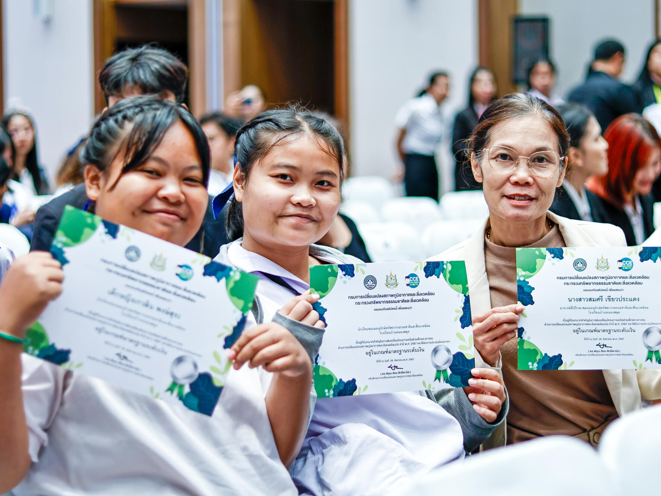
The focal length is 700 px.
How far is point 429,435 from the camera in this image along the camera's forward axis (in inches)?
61.3

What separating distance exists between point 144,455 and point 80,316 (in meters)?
0.26

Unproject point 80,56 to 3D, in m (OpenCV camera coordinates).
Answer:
(-3.07, -2.35, 8.49)

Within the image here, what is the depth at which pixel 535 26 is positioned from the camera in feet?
27.0

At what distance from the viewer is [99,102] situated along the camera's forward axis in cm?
847

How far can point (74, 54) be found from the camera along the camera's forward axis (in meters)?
8.51

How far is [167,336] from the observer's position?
3.92ft

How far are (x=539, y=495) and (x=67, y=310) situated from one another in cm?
79

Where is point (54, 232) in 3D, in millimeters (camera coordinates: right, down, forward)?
(-825, -46, 2070)

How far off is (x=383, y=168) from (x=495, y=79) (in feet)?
5.18

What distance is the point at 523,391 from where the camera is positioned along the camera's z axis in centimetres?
185

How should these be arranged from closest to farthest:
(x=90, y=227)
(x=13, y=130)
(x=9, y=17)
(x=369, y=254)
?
(x=90, y=227) < (x=369, y=254) < (x=13, y=130) < (x=9, y=17)

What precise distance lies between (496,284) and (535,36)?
7082 millimetres

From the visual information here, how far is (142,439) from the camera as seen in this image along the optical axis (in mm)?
1183

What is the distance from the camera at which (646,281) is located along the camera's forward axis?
1.65 metres

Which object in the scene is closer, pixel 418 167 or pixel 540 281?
pixel 540 281

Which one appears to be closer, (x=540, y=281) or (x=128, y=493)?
(x=128, y=493)

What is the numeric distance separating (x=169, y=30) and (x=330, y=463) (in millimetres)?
9061

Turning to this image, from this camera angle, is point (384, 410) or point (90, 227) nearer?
point (90, 227)

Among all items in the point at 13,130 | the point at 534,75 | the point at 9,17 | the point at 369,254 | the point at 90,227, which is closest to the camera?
the point at 90,227

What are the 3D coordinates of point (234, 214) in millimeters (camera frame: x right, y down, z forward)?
(-259, -89, 1875)

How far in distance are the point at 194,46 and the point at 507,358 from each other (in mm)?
7003

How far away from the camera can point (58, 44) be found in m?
8.55
